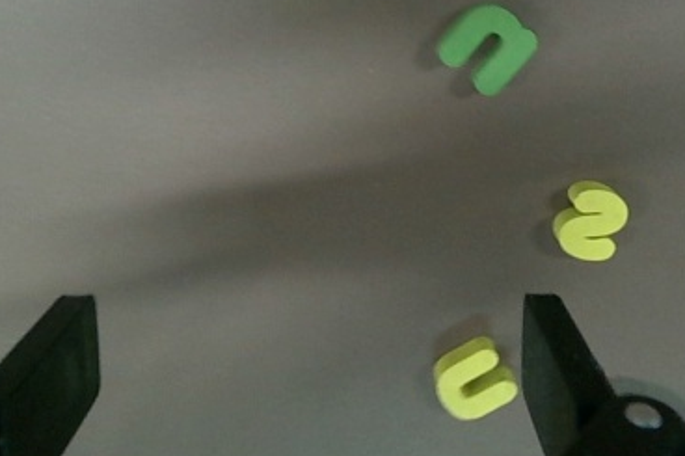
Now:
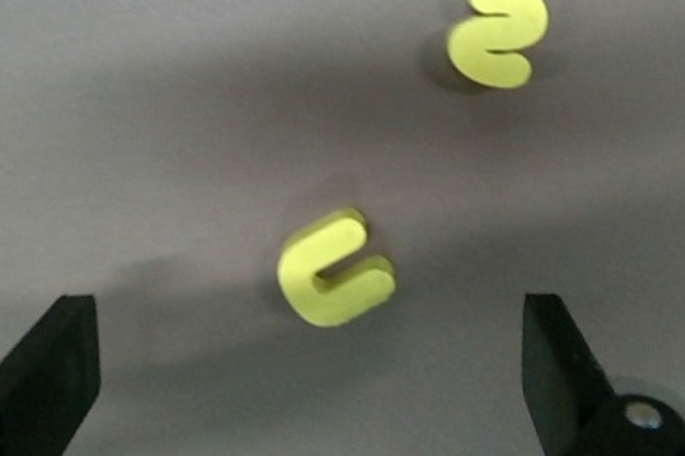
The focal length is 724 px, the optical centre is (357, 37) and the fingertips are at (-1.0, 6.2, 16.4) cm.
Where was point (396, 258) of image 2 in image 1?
[515, 369]
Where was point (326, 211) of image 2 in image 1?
[467, 339]
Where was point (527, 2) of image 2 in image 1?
[614, 204]
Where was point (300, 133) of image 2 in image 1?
[449, 289]
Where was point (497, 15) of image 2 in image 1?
[593, 214]
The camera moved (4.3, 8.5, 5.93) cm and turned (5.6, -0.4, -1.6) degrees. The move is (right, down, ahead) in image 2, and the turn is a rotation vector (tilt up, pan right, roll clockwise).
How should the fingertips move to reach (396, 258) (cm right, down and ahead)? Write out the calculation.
Match in image 1: (515, 369)
Lens distortion: small
Without the rotation = (515, 369) rotated by (-5.6, 0.4, 1.6) degrees = (518, 464)
Shift in y = 464 - 258 = 206 px
Pixels from centre = 464 - 37 = 427 px
Depth = (focal length * move down - pixels from centre * move ahead) / shift = (724 * 8.5 - 427 * 5.93) / 206 = (6154 - 2532.11) / 206 = 3621.89 / 206 = 17.6 cm
Right of the camera = (x - centre x) * depth / focal length = (396 - 357) * 17.6 / 724 = 0.9 cm
Down from the camera = (y - centre y) * depth / focal length = (258 - 37) * 17.6 / 724 = 5.4 cm
From the fingertips = (right, down, depth) - fingertips = (0.9, 5.4, 17.6) - (-1.0, 6.2, 16.4) = (1.9, -0.8, 1.2) cm
Would closing now pinch that exact spot? maybe
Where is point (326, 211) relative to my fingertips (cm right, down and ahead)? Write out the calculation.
Match in image 1: (467, 339)
Lens distortion: small
Without the rotation = (467, 339) rotated by (-5.6, 0.4, 1.6) degrees = (468, 430)
Shift in y = 430 - 211 = 219 px
Pixels from centre = 430 - 37 = 393 px
Depth = (focal length * move down - pixels from centre * move ahead) / shift = (724 * 8.5 - 393 * 5.93) / 219 = (6154 - 2330.49) / 219 = 3823.51 / 219 = 17.5 cm
Right of the camera = (x - centre x) * depth / focal length = (326 - 357) * 17.5 / 724 = -0.7 cm
Down from the camera = (y - centre y) * depth / focal length = (211 - 37) * 17.5 / 724 = 4.2 cm
From the fingertips = (right, down, depth) - fingertips = (-0.7, 4.2, 17.5) - (-1.0, 6.2, 16.4) = (0.3, -2.0, 1.1) cm
Would closing now pinch that exact spot? no
